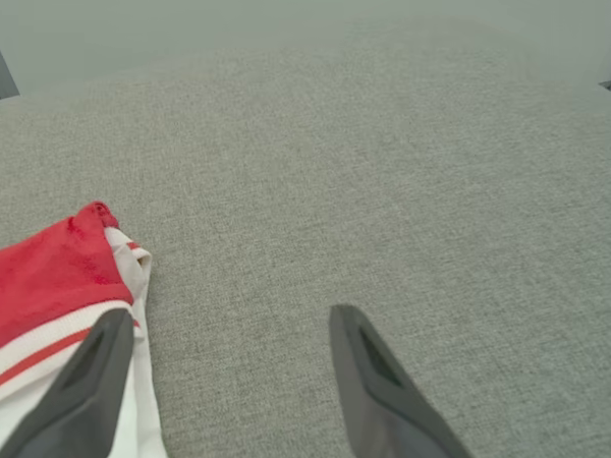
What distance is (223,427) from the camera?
0.163 metres

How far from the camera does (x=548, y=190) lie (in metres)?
0.257

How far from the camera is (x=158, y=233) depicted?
232 millimetres

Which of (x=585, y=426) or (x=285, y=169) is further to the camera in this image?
(x=285, y=169)

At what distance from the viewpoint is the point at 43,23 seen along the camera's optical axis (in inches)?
23.63

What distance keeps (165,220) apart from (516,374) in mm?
160

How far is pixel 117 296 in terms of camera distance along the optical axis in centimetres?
19.3

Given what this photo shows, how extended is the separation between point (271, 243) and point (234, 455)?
9.8 centimetres

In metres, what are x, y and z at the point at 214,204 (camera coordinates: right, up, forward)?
(-0.045, 0.013, 0.249)

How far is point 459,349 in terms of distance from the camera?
188mm

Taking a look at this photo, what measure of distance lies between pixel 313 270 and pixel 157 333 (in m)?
0.071

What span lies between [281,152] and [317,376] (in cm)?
14.2

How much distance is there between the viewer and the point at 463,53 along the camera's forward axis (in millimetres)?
379

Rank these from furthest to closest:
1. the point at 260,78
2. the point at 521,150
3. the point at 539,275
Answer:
the point at 260,78, the point at 521,150, the point at 539,275

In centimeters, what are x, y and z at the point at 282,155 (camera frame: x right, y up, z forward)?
(-1.3, 4.0, 28.1)

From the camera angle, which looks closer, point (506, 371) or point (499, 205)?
point (506, 371)

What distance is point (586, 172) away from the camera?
269 mm

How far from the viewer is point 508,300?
206 mm

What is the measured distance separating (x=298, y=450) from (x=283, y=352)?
0.122ft

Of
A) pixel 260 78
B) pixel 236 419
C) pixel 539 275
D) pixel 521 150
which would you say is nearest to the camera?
pixel 236 419

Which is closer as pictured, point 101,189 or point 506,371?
point 506,371

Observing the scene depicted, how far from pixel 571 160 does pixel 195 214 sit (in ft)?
0.617

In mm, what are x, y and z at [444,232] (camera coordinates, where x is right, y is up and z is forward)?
(59, -2, 234)
